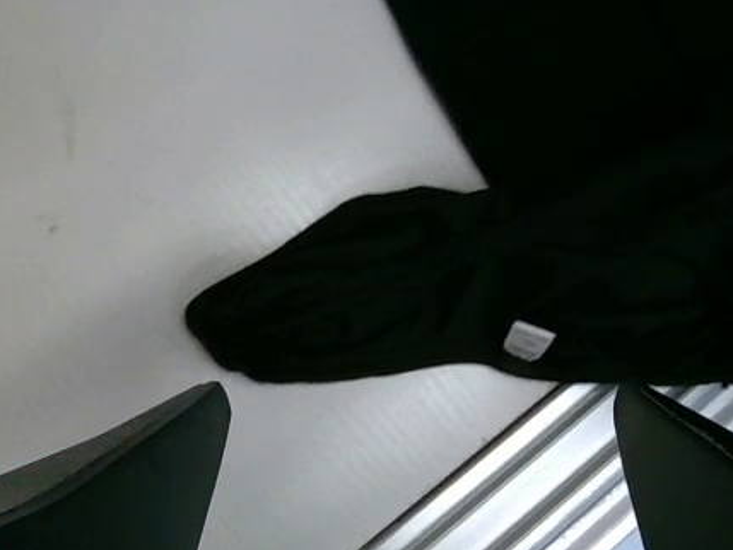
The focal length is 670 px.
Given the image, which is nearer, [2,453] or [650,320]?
[2,453]

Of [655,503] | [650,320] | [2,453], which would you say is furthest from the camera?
[650,320]

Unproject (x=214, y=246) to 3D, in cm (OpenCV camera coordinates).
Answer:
(-6.8, -1.2, 31.2)

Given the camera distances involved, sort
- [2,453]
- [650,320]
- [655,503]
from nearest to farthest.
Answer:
[655,503]
[2,453]
[650,320]

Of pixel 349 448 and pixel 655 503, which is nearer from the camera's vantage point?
pixel 655 503

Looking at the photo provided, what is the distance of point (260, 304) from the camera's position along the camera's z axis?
0.304 m

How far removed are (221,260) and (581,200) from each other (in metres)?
0.167

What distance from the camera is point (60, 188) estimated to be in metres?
0.301

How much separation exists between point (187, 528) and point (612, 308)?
0.244 m

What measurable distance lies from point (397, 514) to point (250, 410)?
0.291 feet

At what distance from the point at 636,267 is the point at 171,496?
25.3 cm

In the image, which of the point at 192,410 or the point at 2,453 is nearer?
the point at 192,410

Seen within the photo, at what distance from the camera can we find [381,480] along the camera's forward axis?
32.2cm

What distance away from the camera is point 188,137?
31.1cm

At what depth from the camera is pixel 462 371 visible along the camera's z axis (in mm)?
331

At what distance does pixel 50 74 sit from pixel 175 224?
0.262 ft

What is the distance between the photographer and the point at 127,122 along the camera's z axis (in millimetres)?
307

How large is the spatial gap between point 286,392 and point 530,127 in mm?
174

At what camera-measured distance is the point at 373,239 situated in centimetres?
30.9

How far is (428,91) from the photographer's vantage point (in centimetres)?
33.2

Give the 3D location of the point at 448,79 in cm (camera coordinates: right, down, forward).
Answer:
(4.0, -9.4, 32.8)

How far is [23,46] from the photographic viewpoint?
0.300 m

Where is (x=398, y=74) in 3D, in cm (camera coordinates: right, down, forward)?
(1.6, -9.6, 32.9)
